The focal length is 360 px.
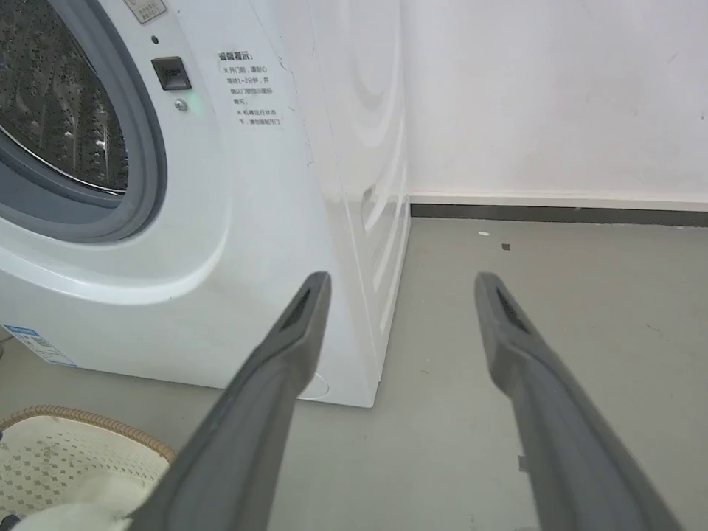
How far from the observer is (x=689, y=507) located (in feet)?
1.26

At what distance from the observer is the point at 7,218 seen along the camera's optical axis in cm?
44.6

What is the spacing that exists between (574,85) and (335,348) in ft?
2.06

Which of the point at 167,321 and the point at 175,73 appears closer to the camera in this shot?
the point at 175,73

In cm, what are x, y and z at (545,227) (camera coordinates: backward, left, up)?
(-80.1, -44.6, 8.9)

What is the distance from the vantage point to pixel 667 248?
2.249ft

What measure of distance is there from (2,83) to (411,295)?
67.2cm

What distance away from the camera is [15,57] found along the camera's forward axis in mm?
475

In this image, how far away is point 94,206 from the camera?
470 mm

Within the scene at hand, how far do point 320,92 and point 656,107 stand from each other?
0.68m

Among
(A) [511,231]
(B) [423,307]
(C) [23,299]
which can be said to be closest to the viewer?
(C) [23,299]

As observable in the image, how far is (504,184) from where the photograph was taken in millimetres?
777

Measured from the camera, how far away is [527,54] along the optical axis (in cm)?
60.3

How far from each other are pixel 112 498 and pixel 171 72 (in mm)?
570

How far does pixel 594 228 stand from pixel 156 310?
85.3cm

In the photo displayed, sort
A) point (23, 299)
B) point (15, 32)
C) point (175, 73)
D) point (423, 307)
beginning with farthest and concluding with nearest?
1. point (423, 307)
2. point (23, 299)
3. point (15, 32)
4. point (175, 73)

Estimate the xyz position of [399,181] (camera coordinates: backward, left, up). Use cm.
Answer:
(-67.0, -8.4, 15.6)

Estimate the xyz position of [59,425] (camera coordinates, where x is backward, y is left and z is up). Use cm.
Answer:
(-48.4, 37.1, -20.3)

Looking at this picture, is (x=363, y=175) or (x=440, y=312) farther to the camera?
(x=440, y=312)

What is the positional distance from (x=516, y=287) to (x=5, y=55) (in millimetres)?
845

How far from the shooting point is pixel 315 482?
50.0 cm

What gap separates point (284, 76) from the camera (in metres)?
0.23

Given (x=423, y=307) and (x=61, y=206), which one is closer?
(x=61, y=206)
